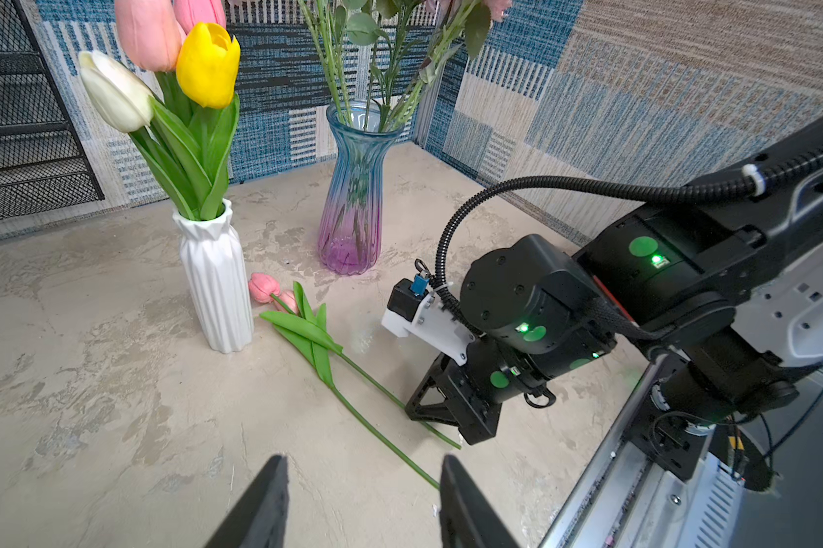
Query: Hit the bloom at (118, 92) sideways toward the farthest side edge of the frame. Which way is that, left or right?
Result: Right
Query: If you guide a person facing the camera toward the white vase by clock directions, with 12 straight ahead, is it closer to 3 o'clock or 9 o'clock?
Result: 3 o'clock
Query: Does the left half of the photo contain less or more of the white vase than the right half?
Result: More
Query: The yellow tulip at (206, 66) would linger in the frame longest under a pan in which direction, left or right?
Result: Left
